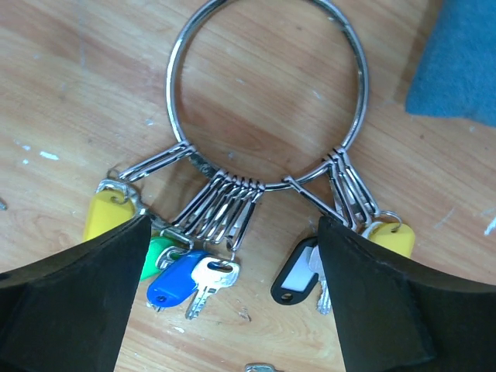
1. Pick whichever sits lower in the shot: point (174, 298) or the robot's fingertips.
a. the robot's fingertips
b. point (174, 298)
b
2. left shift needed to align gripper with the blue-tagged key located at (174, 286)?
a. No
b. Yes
b
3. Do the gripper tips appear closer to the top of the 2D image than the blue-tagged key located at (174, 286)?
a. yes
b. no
a
